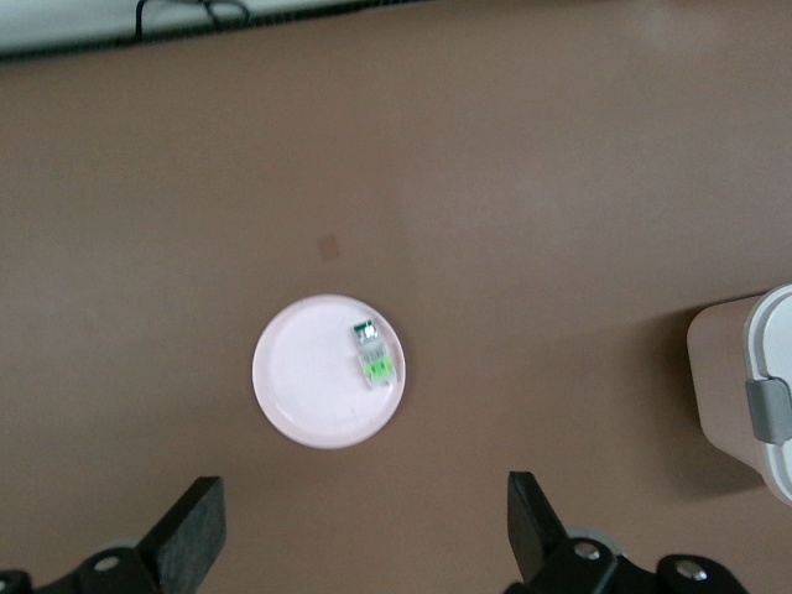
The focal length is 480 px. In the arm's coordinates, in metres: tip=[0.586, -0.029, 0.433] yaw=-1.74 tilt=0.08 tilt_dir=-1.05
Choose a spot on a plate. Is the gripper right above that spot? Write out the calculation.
Plate: at (314, 395)
Where the gripper would land: (370, 342)
Offset right in the image ≈ -0.070 m
Offset up in the image ≈ -0.067 m
Image right, in the arm's axes = (cos(yaw), sin(yaw)) = (cos(-1.74), sin(-1.74)) = (-0.168, -0.986)
Image up, in the arm's axes = (-sin(yaw), cos(yaw)) = (0.986, -0.168)
Move = offset right × image right + offset up × image up = -0.070 × (-0.168, -0.986) + (-0.067) × (0.986, -0.168) = (-0.054, 0.080) m
Target = tip + move = (0.586, -0.029) + (-0.054, 0.080) = (0.532, 0.051) m
Length of the move = √((-0.054)² + 0.080²) = 0.097 m
Lined up (within 0.02 m)? 0.097 ≥ 0.02, so no
